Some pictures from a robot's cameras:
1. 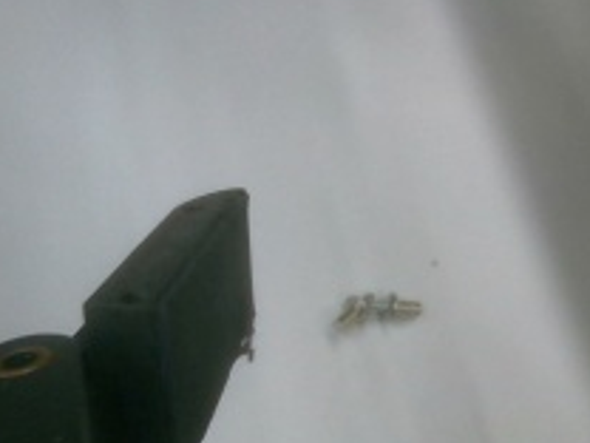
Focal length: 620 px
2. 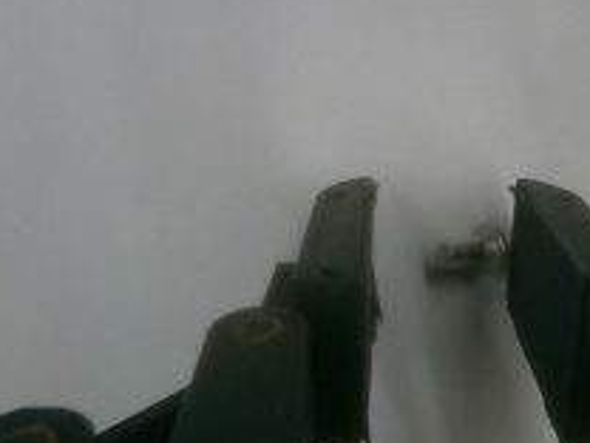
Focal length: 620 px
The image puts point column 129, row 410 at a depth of 114 mm.
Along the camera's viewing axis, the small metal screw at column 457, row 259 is 109 mm out.
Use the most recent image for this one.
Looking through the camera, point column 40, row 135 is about 121 mm away.
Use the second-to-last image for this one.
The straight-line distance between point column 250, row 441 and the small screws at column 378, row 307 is 53 mm.
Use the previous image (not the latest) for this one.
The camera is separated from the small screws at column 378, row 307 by 193 mm.
